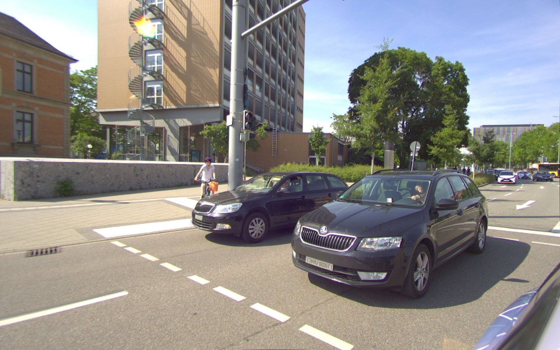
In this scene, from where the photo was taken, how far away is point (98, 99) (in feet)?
123

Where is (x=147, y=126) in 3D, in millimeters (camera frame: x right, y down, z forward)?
(-15146, -5156, 34090)

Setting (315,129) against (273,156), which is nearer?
(315,129)

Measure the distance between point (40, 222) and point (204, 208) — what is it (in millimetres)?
4522

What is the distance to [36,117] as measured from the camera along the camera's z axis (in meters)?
25.7

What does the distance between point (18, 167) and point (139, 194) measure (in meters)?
4.05

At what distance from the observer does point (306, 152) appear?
34.3 m

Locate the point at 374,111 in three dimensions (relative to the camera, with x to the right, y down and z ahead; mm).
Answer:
(4602, -2728, 13603)

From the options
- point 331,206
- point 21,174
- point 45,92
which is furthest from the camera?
point 45,92

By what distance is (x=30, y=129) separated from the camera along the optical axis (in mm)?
25636

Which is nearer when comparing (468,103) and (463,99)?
(463,99)

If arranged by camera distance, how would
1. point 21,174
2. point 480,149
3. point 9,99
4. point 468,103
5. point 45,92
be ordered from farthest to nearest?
point 468,103 > point 480,149 > point 45,92 > point 9,99 > point 21,174

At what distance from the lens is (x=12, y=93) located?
23.8 metres

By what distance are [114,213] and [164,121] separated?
28.7m

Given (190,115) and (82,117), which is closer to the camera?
(190,115)

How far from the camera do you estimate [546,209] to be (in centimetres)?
1094

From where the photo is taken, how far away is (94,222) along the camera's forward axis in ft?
24.4

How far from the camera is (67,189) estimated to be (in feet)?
36.7

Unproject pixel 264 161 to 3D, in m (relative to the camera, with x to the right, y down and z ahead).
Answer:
(-1.44, -1.18, 35.38)

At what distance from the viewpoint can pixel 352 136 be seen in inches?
573

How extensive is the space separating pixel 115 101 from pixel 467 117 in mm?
46820

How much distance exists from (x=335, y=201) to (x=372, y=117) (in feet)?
31.2

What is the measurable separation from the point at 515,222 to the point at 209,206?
8.44 meters
